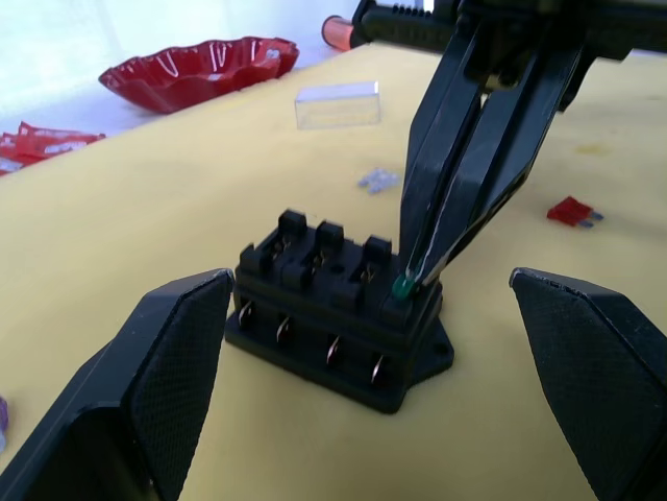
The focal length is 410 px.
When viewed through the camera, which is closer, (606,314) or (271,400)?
(606,314)

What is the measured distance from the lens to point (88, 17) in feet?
1.875

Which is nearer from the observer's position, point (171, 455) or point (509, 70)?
point (171, 455)

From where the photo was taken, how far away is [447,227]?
10.9cm

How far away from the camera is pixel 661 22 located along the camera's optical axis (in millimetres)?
104

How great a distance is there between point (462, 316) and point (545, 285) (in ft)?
0.209

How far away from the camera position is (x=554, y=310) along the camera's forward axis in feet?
0.274

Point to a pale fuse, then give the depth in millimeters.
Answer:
(377, 182), 242 millimeters

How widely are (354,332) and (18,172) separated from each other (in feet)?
1.078

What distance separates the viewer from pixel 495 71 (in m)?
0.122

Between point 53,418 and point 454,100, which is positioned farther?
point 454,100

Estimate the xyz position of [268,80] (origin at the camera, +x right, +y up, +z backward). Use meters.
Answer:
(-0.071, 0.185, -0.465)

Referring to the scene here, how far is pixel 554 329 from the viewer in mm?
83

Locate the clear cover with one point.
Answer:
(336, 104)

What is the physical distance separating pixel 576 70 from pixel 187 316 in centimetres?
13.1

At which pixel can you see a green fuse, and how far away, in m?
(401, 287), 0.121 m

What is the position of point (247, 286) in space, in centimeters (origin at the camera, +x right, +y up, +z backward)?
(-2.9, -1.5, -14.5)

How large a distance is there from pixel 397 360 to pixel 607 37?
0.109 metres

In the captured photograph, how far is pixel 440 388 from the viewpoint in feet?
0.414

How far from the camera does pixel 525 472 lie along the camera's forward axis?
99 millimetres
